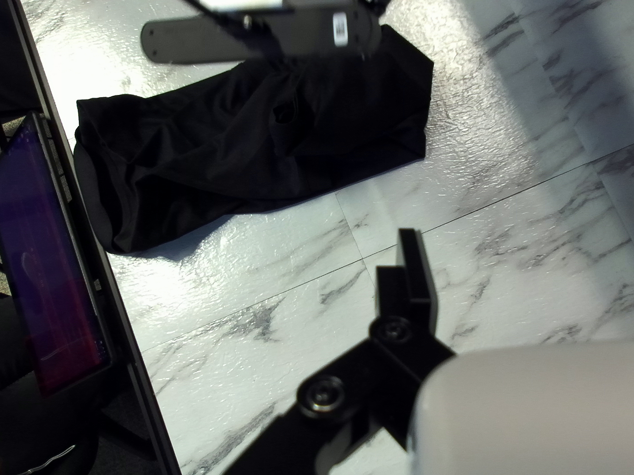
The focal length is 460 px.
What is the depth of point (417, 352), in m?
0.099
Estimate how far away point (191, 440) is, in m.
0.570
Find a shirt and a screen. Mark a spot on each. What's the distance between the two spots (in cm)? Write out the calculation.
Shirt: at (244, 141), depth ≈ 57.7 cm
Screen: at (41, 256), depth ≈ 61.7 cm
Gap in the image plane ≈ 31.4 cm
Depth gap = 61.7 − 57.7 = 4.0 cm
Total distance = √(gap in the image plane² + depth gap²) = √(31.4² + 4.0²) = 31.7 cm
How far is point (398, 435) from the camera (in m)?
0.109
